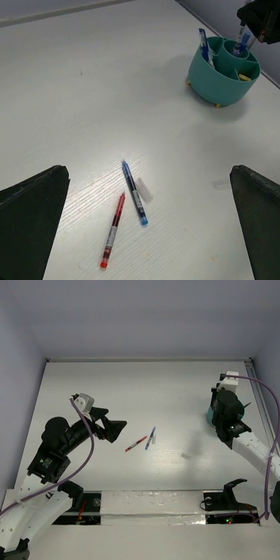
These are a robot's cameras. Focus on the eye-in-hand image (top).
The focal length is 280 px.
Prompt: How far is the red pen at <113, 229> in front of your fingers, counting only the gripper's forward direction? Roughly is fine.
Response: ~7 centimetres

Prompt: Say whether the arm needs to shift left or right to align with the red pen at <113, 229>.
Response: left

